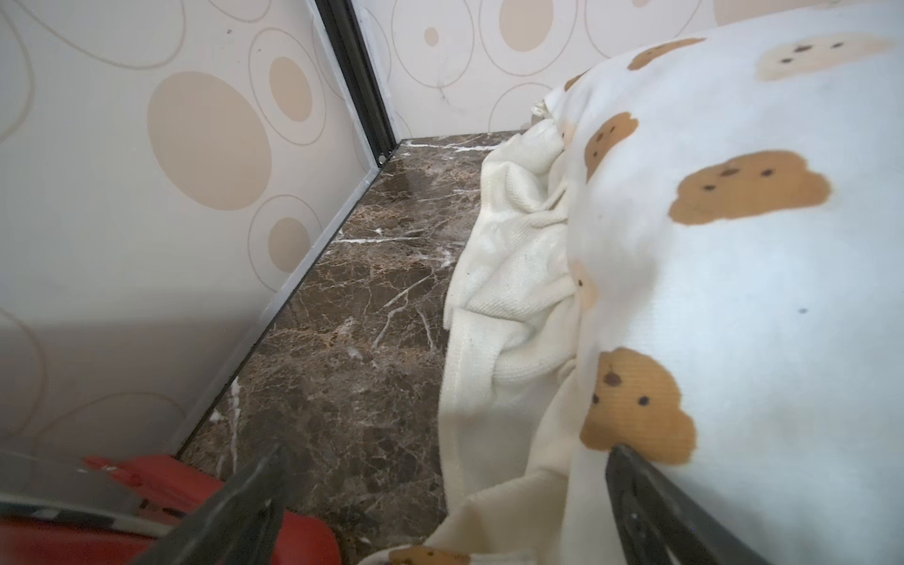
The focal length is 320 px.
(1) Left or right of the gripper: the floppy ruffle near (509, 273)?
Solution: right
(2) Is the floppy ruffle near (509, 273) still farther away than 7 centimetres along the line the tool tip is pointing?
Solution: yes
